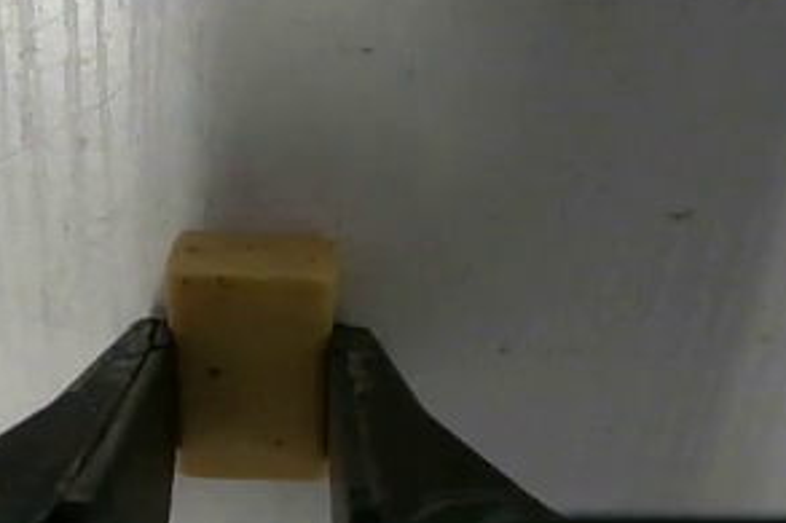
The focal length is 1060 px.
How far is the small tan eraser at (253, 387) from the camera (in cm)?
14.8
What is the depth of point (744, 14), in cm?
12.7
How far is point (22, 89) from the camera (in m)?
0.136
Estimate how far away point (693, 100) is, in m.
0.132
